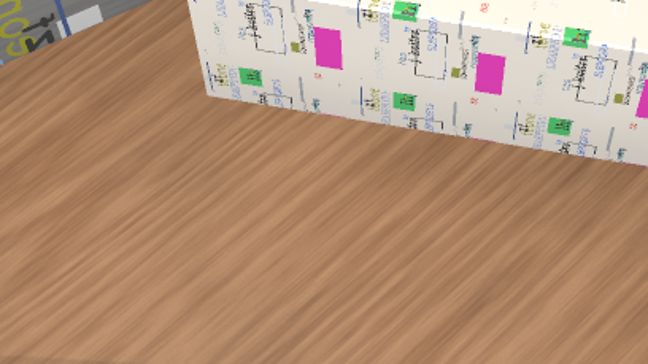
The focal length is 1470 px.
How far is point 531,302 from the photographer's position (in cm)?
49.1

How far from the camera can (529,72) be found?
477 mm

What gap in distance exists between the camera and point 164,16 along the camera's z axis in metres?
0.552

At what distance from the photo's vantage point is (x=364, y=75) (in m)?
0.500
